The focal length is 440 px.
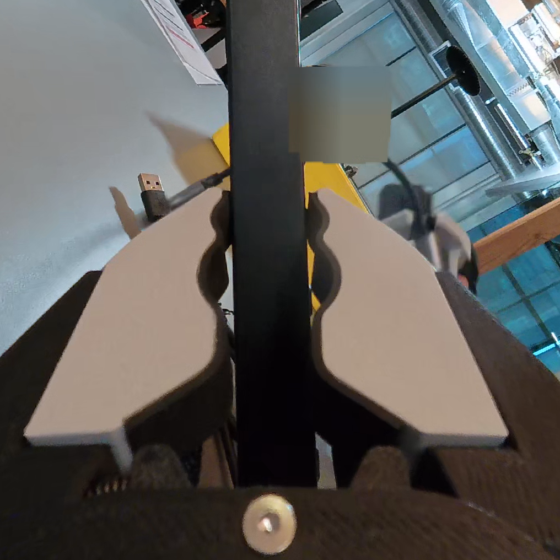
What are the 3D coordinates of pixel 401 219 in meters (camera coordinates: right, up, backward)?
(0.066, 0.036, -0.243)

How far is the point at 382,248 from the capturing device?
0.327ft

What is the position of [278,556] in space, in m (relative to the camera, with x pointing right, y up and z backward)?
(0.000, -0.029, -0.053)

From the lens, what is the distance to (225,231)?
0.12 meters

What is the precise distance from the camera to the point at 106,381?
0.07m

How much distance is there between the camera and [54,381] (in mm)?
73

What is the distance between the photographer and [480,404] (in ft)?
0.23

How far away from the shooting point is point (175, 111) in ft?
1.35

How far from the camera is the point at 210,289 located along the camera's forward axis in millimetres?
99

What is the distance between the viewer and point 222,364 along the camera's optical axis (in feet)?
0.25

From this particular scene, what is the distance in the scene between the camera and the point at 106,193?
22.7cm
